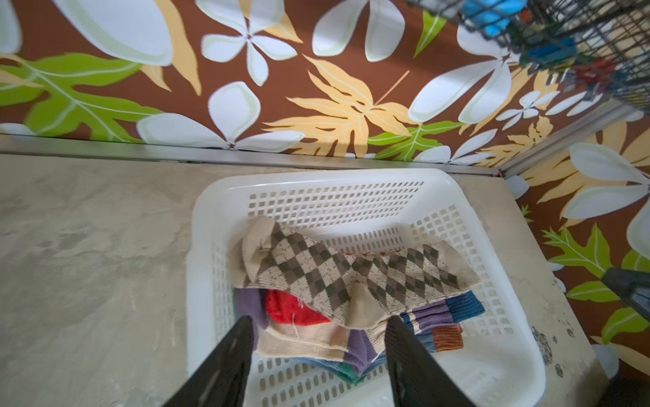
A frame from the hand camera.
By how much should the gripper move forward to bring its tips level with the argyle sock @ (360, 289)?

12.2 centimeters

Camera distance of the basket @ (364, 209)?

34.7 centimeters

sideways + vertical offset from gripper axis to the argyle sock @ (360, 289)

right: 4.2 centimeters, then down: 10.9 centimeters

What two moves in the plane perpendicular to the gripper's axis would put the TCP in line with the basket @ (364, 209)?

right: 6.4 centimeters, then down: 8.1 centimeters

